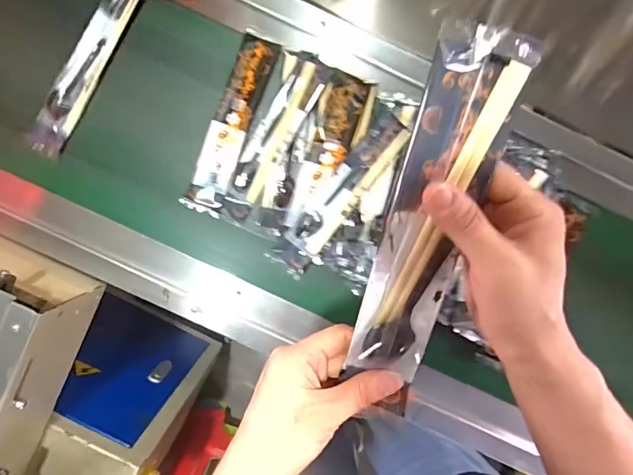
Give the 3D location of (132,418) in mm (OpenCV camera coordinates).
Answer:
(-362, 357, 869)

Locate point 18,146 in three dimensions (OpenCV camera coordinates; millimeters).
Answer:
(-388, -119, 575)

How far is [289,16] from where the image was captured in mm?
580

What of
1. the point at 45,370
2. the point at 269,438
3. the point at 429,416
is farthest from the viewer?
the point at 429,416

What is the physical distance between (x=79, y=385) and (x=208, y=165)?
53.5 cm

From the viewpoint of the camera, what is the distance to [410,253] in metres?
0.263

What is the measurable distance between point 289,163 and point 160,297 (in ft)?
0.843

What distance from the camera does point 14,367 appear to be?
1.559ft

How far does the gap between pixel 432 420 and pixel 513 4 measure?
1.834ft

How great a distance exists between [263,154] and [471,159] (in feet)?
1.255

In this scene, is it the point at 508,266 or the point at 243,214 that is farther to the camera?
the point at 243,214

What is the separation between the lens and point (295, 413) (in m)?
0.262

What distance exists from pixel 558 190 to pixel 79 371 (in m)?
0.836

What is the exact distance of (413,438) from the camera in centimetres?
59.1

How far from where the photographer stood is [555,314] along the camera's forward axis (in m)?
0.240

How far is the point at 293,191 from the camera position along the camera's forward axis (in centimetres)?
57.0

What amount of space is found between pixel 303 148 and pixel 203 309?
257mm

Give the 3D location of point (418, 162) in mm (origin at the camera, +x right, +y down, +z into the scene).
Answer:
(55, -41, 241)

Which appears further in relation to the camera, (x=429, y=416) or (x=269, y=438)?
(x=429, y=416)

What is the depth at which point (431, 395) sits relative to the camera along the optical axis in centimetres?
65.9

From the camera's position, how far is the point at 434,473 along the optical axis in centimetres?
51.7

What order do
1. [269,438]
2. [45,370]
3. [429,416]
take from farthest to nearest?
[429,416] > [45,370] > [269,438]

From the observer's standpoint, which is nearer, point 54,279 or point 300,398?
point 300,398
